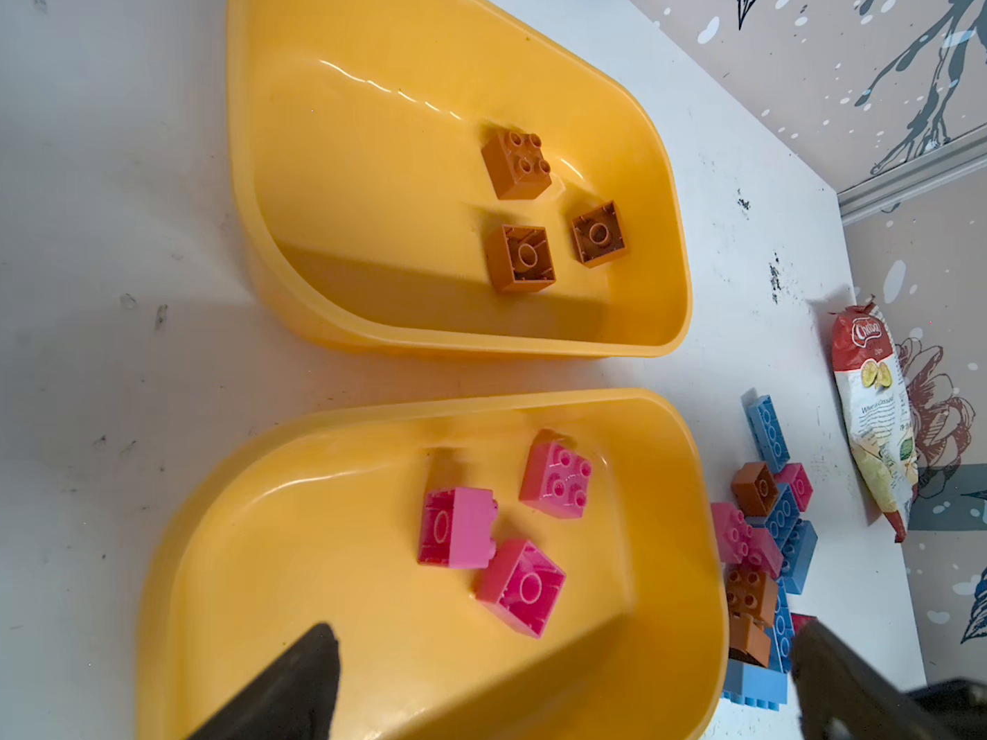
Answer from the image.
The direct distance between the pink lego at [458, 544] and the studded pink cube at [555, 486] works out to 7.0 centimetres.
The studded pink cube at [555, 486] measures 3.7 centimetres across.
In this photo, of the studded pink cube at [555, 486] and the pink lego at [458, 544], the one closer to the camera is the pink lego.
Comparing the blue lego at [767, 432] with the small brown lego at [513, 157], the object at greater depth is the blue lego.
